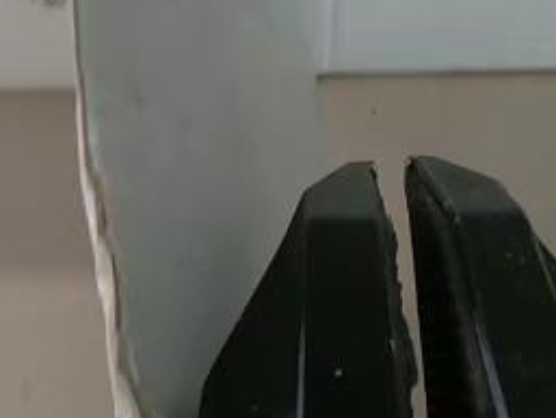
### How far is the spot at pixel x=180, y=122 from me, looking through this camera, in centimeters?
Close to 8.8 centimeters.

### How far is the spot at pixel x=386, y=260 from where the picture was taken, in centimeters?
Estimated at 7.1 centimeters.

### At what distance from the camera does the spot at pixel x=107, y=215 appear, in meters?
It's 0.070 meters away.

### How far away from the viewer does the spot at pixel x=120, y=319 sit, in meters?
The camera is 0.070 meters from the spot at pixel x=120, y=319.

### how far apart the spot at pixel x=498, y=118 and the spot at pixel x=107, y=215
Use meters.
Best guess: 0.080 meters.

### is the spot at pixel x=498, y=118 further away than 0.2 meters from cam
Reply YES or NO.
NO

